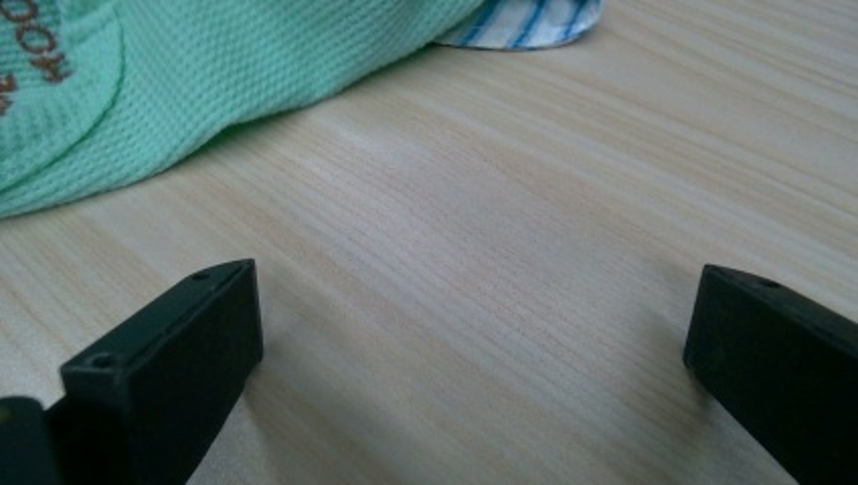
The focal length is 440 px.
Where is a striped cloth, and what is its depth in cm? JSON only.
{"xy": [510, 25], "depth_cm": 14.3}
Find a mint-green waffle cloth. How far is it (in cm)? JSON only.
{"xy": [132, 75], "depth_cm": 12.5}
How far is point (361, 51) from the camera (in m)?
0.13
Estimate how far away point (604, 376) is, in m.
0.10
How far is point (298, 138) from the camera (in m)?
0.12
